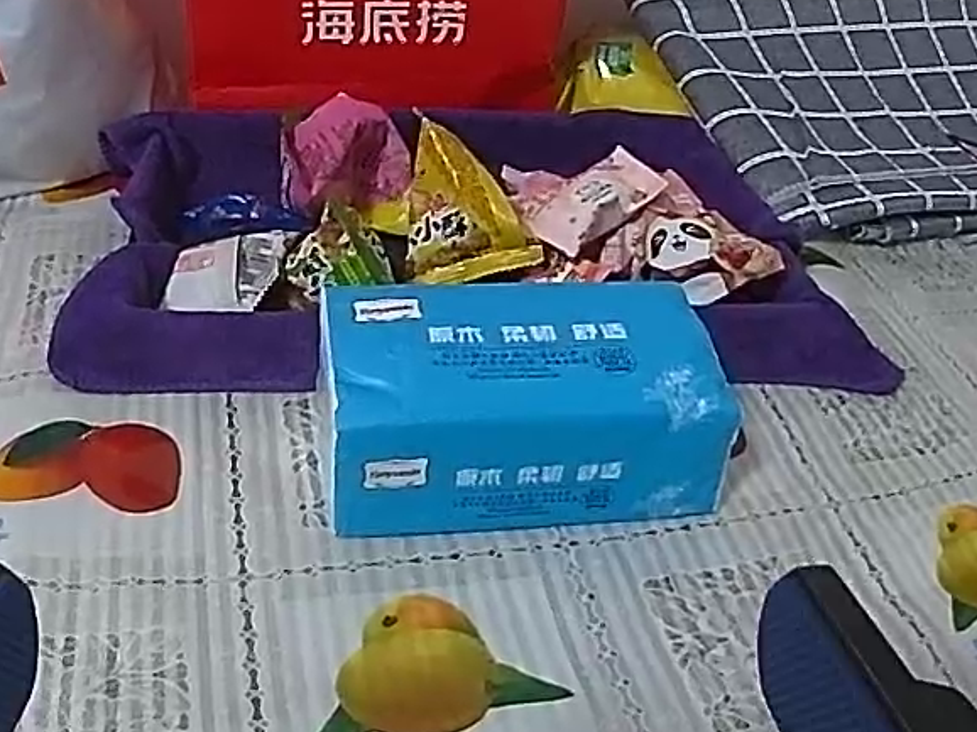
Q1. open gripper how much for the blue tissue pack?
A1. 3.8 inches

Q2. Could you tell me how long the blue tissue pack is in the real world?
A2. 6.1 inches

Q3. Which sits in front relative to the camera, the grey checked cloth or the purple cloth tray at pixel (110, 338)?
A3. the purple cloth tray

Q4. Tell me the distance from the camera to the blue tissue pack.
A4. 14.5 inches

